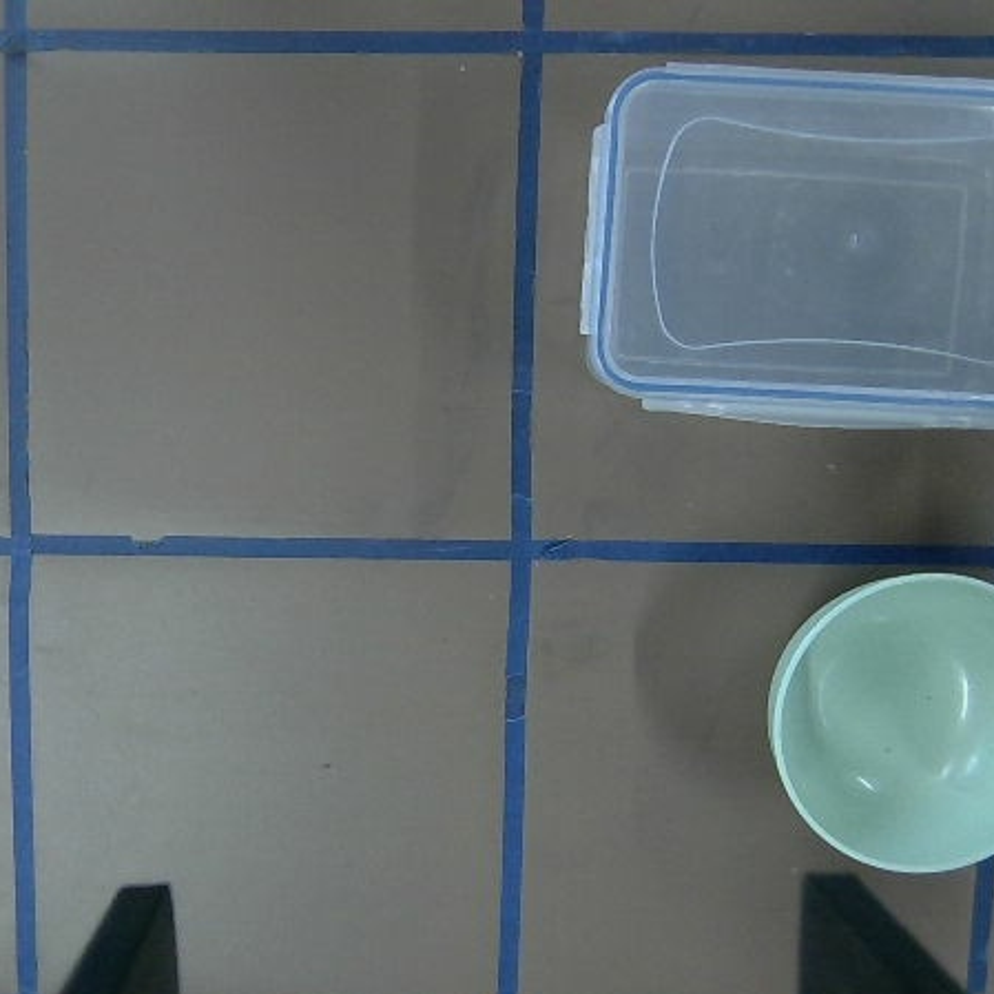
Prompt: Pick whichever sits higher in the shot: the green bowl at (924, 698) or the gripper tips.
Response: The green bowl at (924, 698).

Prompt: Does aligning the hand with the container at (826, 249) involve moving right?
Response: Yep.

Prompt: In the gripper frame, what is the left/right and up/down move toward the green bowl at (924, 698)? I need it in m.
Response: 0.240m right, 0.061m down.

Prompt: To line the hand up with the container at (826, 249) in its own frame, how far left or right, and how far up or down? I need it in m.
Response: 0.160m right, 0.144m up.

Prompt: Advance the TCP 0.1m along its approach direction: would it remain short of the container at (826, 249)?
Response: Yep.

